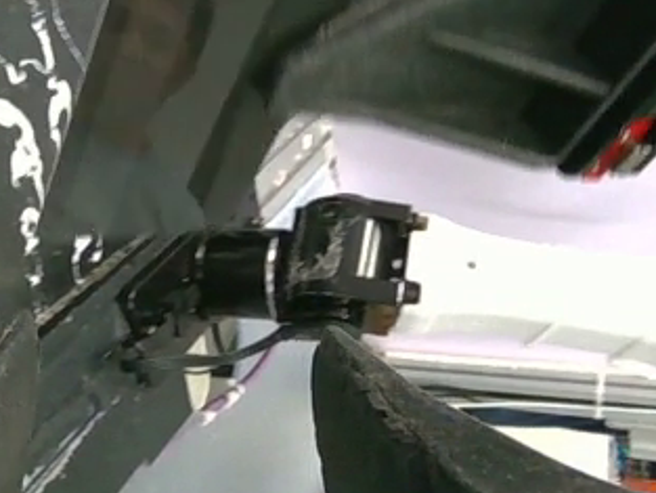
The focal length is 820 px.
The spot at pixel (600,227) is at a depth of 79.3 centimetres.
The spot at pixel (615,345) sits 50.6 centimetres from the camera.
Measured from the camera, the farther of the spot at pixel (363,147) and the spot at pixel (120,483) is the spot at pixel (363,147).
Out of the spot at pixel (506,311) and the spot at pixel (636,412), closest to the camera is the spot at pixel (506,311).
The Euclidean distance from the spot at pixel (638,393) to the spot at pixel (600,227) measures 15.6 centimetres.
